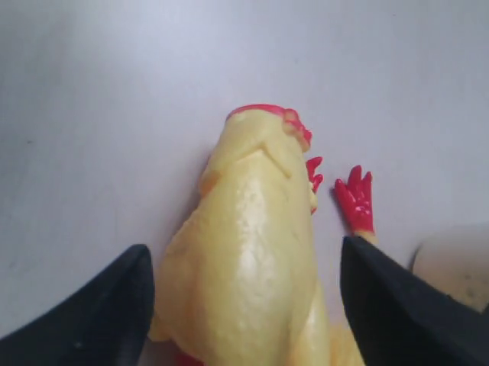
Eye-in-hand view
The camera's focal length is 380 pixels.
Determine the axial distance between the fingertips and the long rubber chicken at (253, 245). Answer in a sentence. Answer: Depth-wise, along the approach, the long rubber chicken at (253, 245) lies in front of the fingers by 1 cm.
